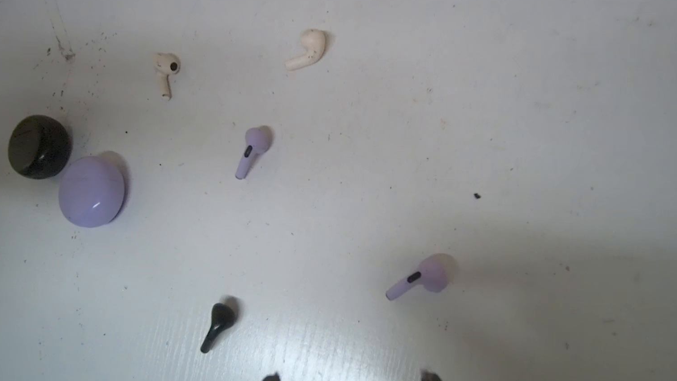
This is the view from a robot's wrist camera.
Question: Does the black case located at (x=39, y=146) have a width larger than 8 centimetres? Answer yes or no.
Answer: no

Question: From where this photo was taken, how far away is the wireless bluetooth earbuds located at (x=251, y=150) in centimetres? Just the number.
Answer: 20.2

Question: need distance the worktop located at (x=538, y=112) to the black case located at (x=39, y=146)
In centimetres, please. Just the number.
Answer: 35.7

